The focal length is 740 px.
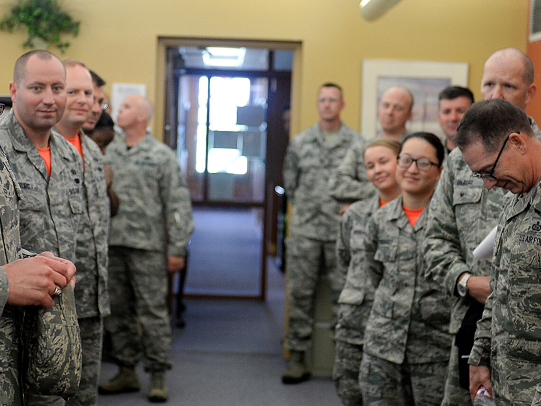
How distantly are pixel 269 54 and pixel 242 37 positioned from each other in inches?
72.6

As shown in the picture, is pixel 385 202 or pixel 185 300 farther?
pixel 185 300

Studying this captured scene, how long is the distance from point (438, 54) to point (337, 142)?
4.30 ft

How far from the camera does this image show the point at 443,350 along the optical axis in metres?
2.57

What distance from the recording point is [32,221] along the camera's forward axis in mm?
2483

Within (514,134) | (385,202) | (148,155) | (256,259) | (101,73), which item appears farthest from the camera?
(256,259)

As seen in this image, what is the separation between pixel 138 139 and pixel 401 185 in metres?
2.17

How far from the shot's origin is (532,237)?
1.90 m

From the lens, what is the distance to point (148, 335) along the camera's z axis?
14.3 feet

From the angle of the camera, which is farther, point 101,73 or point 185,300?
point 185,300

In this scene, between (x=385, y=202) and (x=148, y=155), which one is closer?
(x=385, y=202)

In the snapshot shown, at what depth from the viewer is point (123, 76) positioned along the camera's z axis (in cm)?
567

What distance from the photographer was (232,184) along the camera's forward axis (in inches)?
286

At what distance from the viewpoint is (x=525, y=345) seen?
192cm

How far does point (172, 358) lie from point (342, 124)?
202cm

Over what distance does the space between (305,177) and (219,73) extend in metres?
2.14

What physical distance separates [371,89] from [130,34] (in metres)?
1.89

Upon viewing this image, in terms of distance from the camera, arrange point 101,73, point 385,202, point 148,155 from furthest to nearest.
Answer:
point 101,73, point 148,155, point 385,202

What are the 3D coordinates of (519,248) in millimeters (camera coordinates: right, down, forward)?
(639, 116, 1921)

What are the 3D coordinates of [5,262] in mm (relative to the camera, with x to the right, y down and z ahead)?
(-527, 118, 1472)

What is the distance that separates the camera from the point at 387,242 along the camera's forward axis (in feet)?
9.12

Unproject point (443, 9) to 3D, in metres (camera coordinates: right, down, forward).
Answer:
(1.33, -1.48, 5.73)

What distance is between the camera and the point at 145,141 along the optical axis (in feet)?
14.9
